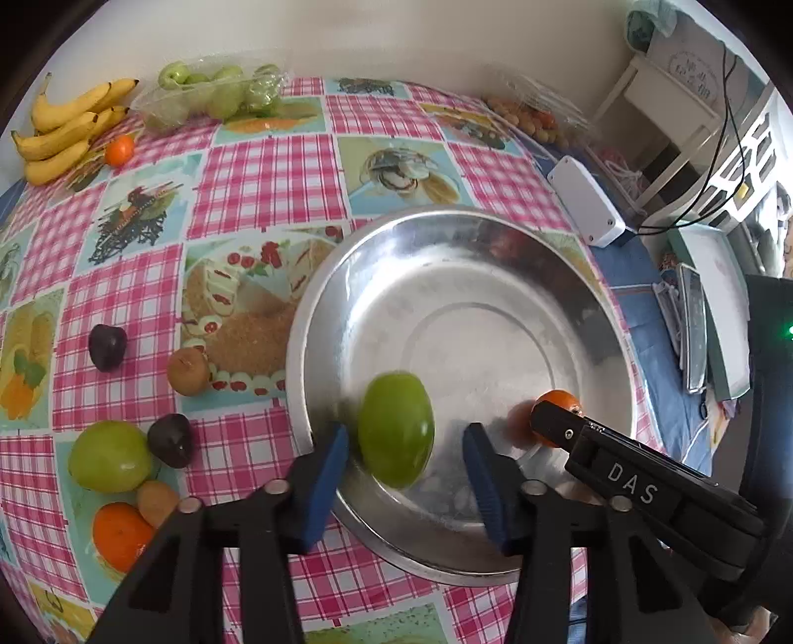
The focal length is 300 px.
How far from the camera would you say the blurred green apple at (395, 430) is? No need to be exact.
about 13 cm
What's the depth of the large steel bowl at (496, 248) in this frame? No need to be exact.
about 21 cm
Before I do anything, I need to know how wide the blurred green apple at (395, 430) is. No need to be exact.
about 4 cm
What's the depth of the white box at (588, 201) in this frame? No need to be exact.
about 27 cm
